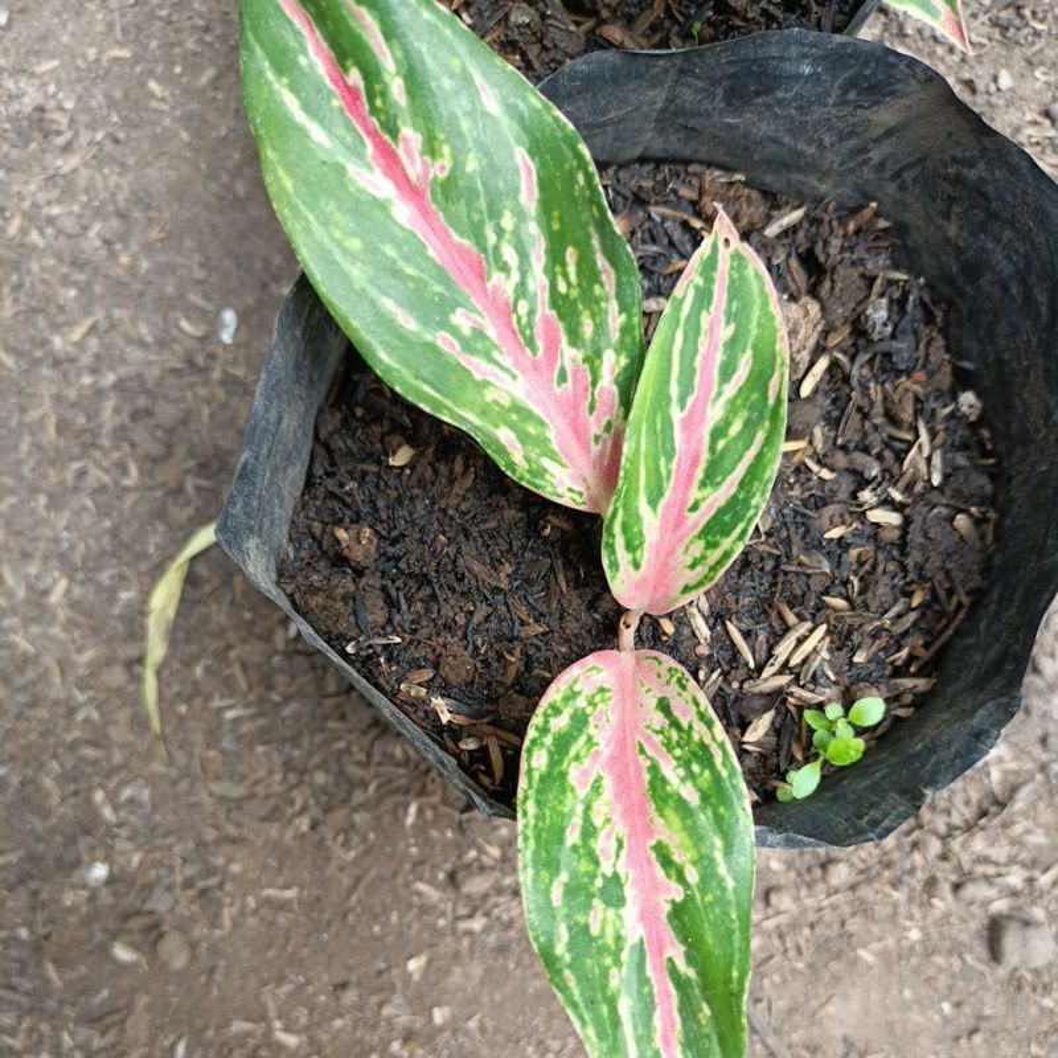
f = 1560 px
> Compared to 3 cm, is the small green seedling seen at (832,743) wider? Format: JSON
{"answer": false}
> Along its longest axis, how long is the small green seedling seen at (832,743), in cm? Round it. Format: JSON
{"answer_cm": 3}
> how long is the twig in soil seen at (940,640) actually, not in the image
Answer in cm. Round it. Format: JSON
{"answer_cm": 2}
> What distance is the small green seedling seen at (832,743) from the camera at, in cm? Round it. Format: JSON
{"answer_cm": 38}
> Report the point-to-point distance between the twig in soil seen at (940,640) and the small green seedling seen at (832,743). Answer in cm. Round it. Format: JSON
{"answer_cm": 4}
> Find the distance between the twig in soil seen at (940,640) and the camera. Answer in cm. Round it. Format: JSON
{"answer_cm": 39}
